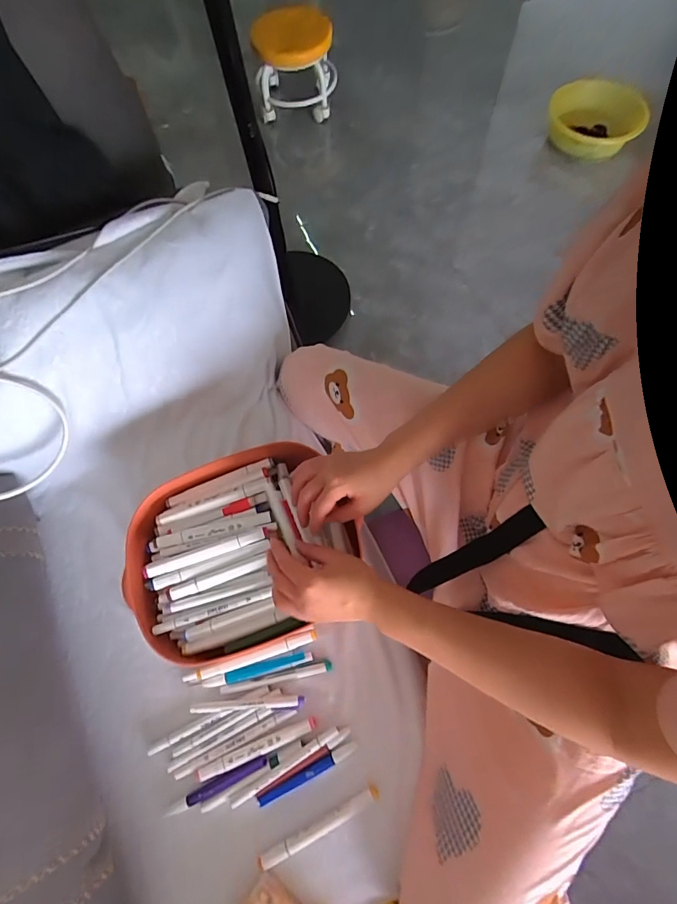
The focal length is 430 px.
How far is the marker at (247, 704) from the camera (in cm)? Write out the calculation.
Edge pixels: (191, 707), (304, 701)
Physical size across the line of sight ≈ 13.9 cm
Apparent size = √((304 - 191)² + (707 - 701)²) = 113 px
Depth = focal length × physical size / apparent size = 430 × 13.9 / 113 = 52.9 cm
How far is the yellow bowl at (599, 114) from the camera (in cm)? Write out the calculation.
Edge pixels: (547, 118), (650, 118)
Physical size across the line of sight ≈ 32.6 cm
Apparent size = 650 - 547 = 103 px
Depth = focal length × physical size / apparent size = 430 × 32.6 / 103 = 136.1 cm
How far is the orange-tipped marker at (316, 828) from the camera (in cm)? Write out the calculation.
Edge pixels: (259, 866), (378, 791)
Physical size across the line of sight ≈ 15.8 cm
Apparent size = √((378 - 259)² + (866 - 791)²) = 141 px
Depth = focal length × physical size / apparent size = 430 × 15.8 / 141 = 48.2 cm
